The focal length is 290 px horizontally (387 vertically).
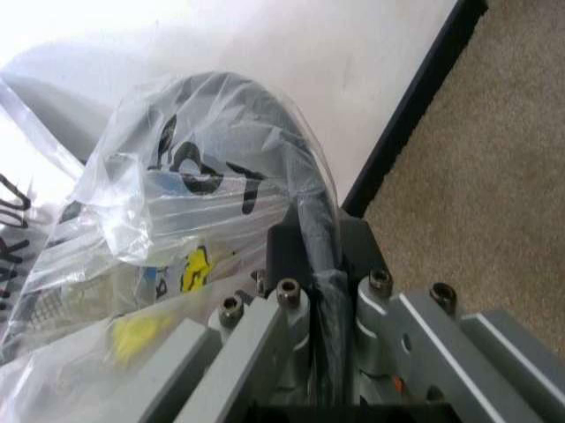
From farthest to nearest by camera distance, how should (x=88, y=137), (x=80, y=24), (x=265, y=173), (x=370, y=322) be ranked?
(x=88, y=137)
(x=80, y=24)
(x=265, y=173)
(x=370, y=322)

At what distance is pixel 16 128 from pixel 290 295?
0.270 metres

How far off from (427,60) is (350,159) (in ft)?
0.522

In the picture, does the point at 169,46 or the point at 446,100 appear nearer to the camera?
the point at 169,46

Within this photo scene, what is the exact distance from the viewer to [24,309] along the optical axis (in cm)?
17.0

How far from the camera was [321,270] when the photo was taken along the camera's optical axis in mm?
96

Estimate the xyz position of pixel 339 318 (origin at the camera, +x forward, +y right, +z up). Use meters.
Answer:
(0.093, 0.020, -0.025)

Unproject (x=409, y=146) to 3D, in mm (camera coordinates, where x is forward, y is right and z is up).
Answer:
(472, 217, 85)

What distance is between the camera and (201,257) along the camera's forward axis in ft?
0.474

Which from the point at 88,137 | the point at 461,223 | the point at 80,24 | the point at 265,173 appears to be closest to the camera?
the point at 265,173

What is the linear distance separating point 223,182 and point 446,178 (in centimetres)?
39.6

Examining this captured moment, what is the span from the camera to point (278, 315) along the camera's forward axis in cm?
7.6

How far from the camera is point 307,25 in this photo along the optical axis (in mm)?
351

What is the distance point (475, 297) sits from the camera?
0.356 metres

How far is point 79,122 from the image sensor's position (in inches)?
12.14

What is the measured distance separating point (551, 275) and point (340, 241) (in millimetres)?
346

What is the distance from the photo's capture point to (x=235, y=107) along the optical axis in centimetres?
12.4

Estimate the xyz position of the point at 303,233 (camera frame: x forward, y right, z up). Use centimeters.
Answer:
(10.7, 0.9, -0.5)

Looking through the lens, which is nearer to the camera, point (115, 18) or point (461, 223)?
point (115, 18)

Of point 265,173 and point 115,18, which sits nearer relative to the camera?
point 265,173

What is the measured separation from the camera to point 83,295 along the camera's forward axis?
16.6 cm

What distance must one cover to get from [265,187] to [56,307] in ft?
0.462

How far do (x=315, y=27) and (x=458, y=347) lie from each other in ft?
1.159
